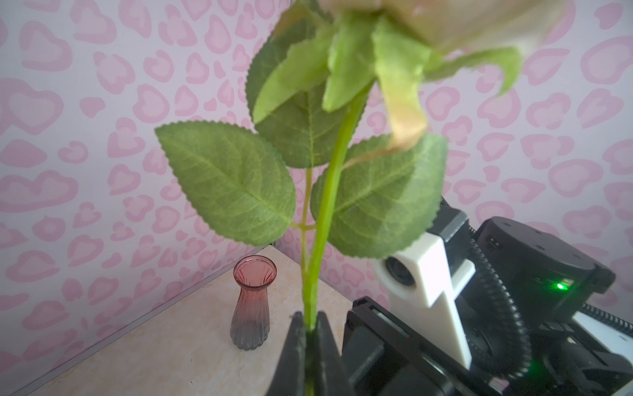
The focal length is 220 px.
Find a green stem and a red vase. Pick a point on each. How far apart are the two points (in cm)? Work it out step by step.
Green stem: pixel (311, 294), depth ≈ 8.5 cm
Red vase: pixel (256, 270), depth ≈ 52.9 cm
Offset across the image ≈ 17.8 cm
Depth offset = 52.9 − 8.5 = 44.4 cm
Total distance = √(offset across the image² + depth offset²) = √(17.8² + 44.4²) = 47.8 cm
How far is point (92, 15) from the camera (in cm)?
37.1
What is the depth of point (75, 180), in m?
0.419
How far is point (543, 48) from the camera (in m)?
0.428
